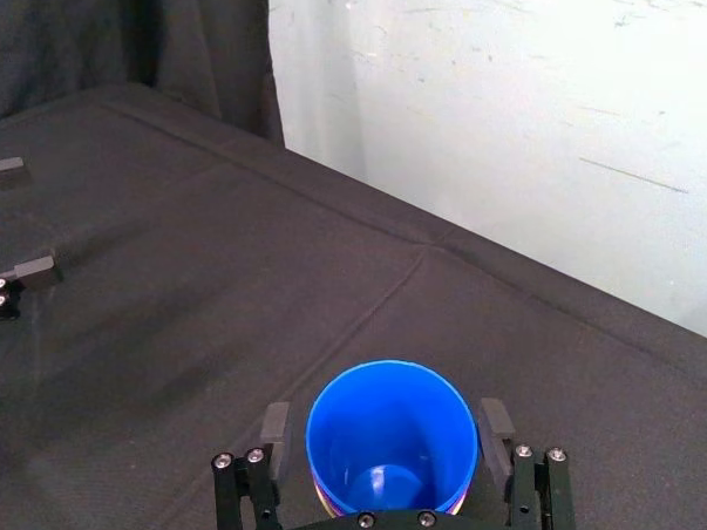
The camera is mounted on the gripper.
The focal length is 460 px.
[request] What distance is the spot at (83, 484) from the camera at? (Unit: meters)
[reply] About 0.266 m from the camera.
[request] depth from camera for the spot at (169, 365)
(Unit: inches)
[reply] Approximately 12.8 in.
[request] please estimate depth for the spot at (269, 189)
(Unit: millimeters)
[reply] It's roughly 476 mm from the lens.
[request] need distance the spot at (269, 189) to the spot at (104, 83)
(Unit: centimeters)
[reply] My estimate is 41.5 cm.
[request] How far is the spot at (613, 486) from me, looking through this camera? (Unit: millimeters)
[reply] Somewhere near 253 mm.
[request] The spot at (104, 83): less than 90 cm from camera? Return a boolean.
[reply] True
